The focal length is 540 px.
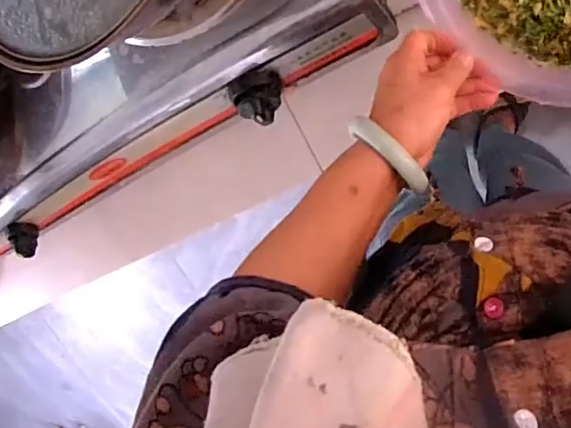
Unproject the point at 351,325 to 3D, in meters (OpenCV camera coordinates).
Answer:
(0.025, 0.045, 0.215)

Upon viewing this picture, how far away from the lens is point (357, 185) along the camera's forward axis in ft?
1.196

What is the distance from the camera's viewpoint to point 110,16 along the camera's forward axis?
30.9 cm

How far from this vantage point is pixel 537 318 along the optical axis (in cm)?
26.5

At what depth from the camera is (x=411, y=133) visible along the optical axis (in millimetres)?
370

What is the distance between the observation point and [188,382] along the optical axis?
29.6 cm

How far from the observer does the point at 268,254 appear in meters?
0.382

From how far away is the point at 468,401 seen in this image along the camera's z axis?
208mm

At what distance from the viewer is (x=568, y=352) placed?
206 mm

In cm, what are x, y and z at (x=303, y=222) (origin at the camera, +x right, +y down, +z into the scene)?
(1.3, 0.6, 36.9)

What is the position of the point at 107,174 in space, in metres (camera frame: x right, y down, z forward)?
(-0.203, -0.035, 0.579)

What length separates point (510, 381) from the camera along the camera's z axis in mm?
203
